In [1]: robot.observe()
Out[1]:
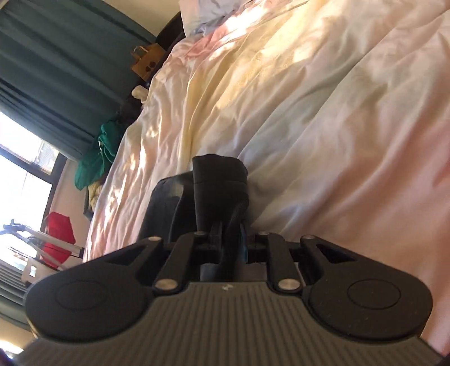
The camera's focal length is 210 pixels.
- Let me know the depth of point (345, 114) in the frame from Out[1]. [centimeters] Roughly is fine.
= 15
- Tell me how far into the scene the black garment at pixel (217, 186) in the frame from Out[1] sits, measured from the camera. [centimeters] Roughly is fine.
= 13
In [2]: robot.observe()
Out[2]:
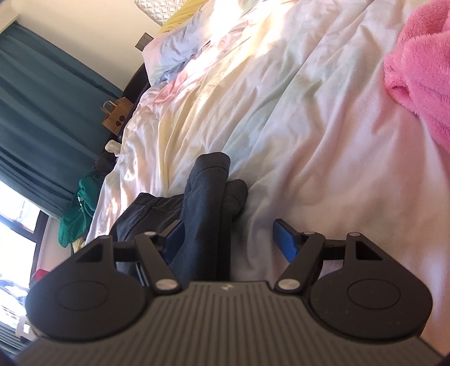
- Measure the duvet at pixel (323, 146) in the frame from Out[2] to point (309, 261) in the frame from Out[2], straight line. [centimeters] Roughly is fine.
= 11
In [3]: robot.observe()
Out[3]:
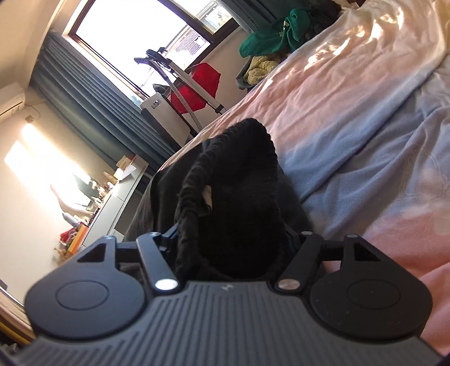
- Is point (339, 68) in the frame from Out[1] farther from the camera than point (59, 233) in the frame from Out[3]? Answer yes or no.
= No
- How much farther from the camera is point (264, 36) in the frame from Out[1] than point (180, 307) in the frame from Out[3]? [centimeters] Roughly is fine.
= 27
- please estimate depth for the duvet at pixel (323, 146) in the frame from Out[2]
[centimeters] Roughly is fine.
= 16
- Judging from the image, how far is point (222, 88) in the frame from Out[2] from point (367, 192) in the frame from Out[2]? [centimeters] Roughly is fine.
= 30
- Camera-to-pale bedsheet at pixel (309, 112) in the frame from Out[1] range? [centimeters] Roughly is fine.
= 20
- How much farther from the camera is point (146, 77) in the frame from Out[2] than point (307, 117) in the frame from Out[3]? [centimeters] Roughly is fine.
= 107
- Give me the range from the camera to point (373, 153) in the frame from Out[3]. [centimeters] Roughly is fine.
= 18
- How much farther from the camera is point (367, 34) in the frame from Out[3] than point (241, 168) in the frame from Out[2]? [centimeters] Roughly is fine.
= 9
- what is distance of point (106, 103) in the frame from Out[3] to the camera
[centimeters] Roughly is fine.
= 168
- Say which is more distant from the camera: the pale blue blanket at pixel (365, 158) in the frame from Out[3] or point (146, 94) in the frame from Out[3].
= point (146, 94) in the frame from Out[3]
